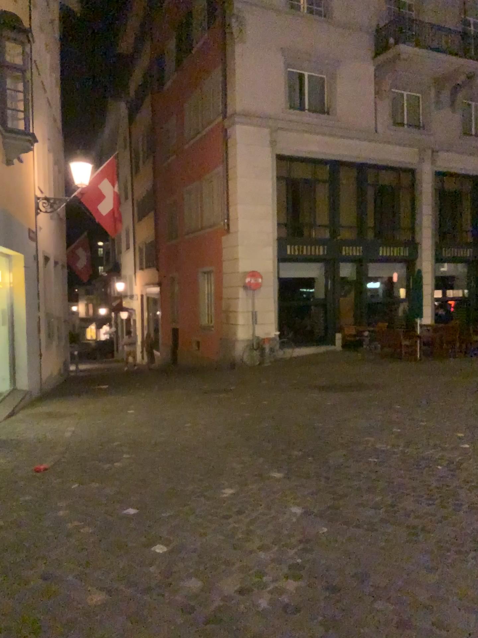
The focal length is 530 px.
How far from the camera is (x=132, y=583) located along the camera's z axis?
2879 mm

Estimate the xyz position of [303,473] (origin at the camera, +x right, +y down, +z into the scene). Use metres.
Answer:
(0.57, 1.39, 4.59)

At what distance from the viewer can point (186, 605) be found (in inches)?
105

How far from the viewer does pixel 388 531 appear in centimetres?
343

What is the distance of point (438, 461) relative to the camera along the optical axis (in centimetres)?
479

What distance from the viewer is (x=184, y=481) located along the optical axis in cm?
448

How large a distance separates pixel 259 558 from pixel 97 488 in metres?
1.75

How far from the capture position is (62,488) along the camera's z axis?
4340mm

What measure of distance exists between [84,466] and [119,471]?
390 mm

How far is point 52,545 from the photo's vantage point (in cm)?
334

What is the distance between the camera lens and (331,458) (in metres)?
4.97

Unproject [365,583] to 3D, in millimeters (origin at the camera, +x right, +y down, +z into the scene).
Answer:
(680, 1438, 2826)

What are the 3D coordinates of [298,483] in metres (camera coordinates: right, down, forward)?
(0.50, 1.40, 4.35)

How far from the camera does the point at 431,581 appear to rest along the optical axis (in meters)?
2.83
